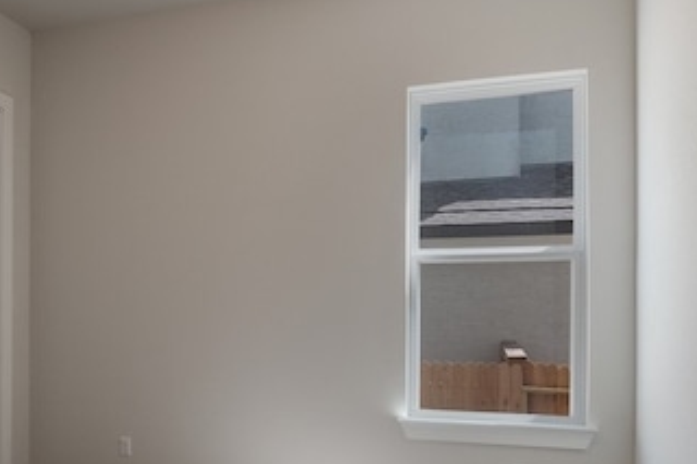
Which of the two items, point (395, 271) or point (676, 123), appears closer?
point (676, 123)

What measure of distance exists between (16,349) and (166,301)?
3.48ft

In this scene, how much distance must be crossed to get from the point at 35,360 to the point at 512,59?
328 centimetres

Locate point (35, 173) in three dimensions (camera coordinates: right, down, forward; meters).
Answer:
(-2.03, -0.38, 3.84)

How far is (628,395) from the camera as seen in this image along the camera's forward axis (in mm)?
3036

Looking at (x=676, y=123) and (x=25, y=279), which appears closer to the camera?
(x=676, y=123)

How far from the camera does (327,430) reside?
10.7 ft

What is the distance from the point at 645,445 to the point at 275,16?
289cm

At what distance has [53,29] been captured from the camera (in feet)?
13.0

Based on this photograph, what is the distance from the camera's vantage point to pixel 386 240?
3.34 meters

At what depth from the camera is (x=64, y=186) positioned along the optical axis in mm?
3781

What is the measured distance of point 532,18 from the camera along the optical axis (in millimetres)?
3358

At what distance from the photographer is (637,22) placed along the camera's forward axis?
3.24 m

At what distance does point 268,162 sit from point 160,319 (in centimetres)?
113

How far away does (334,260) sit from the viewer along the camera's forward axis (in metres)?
3.38

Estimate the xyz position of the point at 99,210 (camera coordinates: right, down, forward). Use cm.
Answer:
(-156, -13, 371)

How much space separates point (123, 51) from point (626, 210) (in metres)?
2.95

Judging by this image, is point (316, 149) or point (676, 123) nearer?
point (676, 123)

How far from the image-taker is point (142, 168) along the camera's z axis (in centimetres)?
368

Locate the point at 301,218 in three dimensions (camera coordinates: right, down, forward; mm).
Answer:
(-277, -58, 3439)

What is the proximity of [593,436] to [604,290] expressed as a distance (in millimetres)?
706
